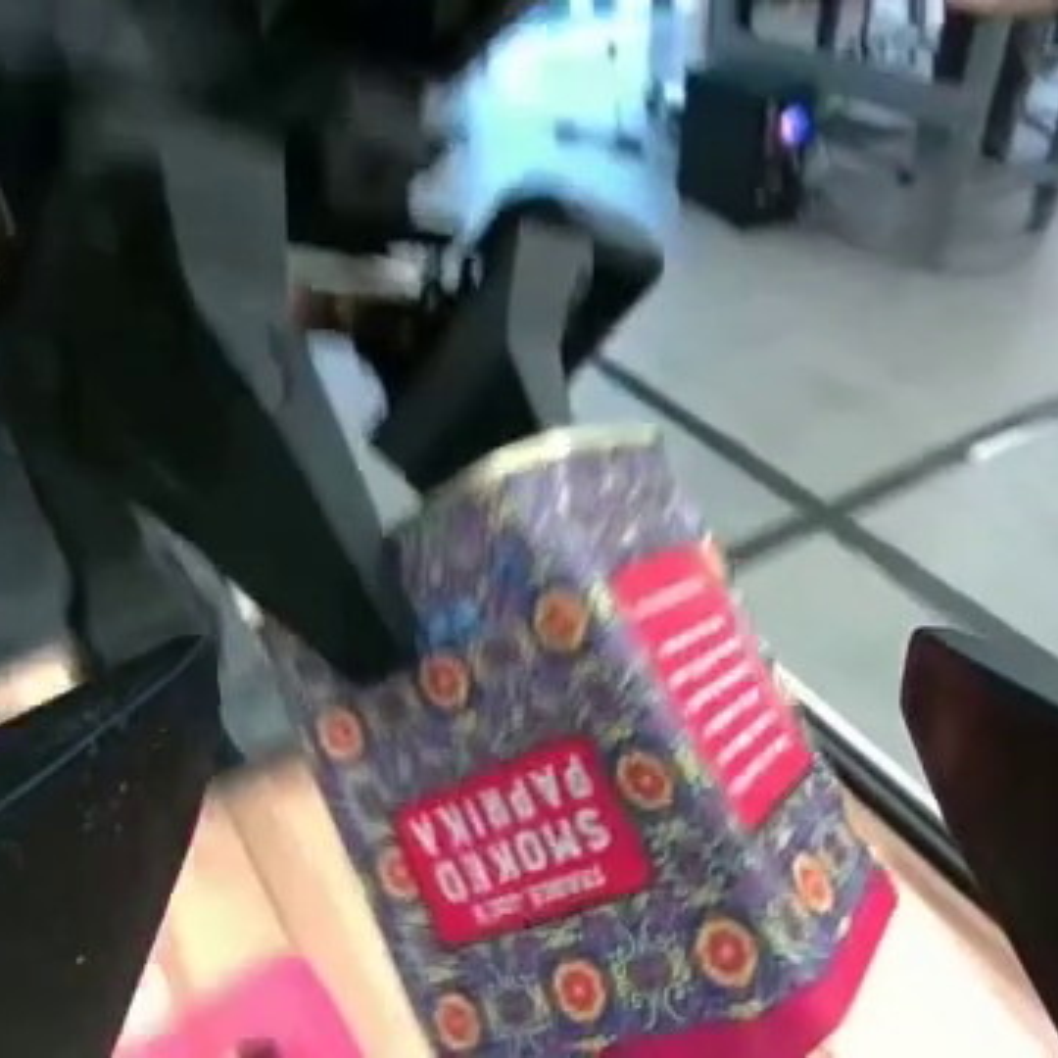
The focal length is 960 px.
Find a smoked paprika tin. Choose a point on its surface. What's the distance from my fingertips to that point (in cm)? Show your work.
Where the fingertips would meet: at (588, 688), depth ≈ 10.9 cm
Smoked paprika tin: at (627, 883), depth ≈ 11.9 cm
Forward = object depth − fingertip depth = 11.9 − 10.9 = 1.0 cm
Right of the fingertips ≈ 0.6 cm
Down from the fingertips ≈ 2.6 cm
Distance = √(forward² + right² + down²) = √(1.0² + 0.6² + 2.6²) = 2.8 cm
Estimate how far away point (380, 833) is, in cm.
13.6
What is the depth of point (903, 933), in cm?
55.2
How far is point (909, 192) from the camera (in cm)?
317.8
